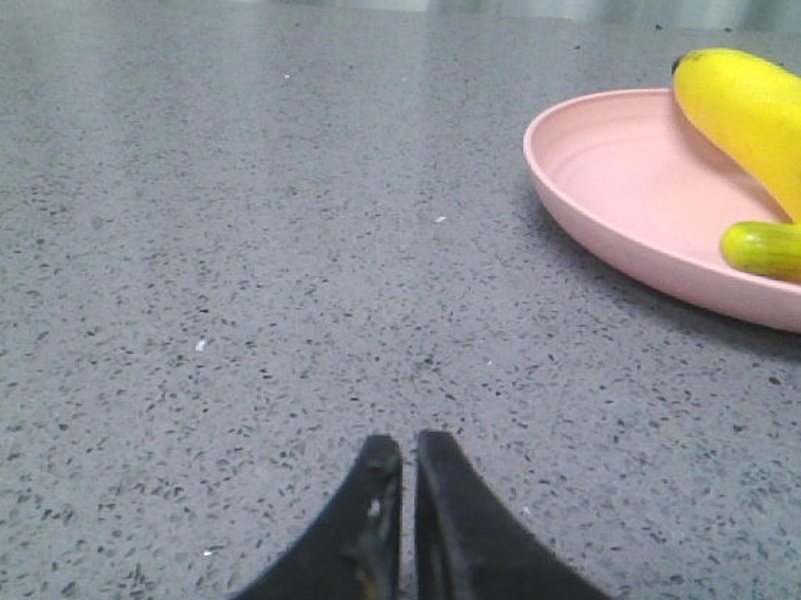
Operator: which way should the gripper go, right or left, to line up with the banana located at column 788, row 144?
Robot: Right
Operator: Horizontally in the photo, is the path from the banana located at column 788, row 144 to the pink plate located at column 623, row 182 to the right or to the left?
Robot: Left
Operator: Determine whether a 96 mm forward translation of the gripper leaves the fingertips short of the point level with the banana located at column 788, row 144. Reply YES or NO.
Robot: YES
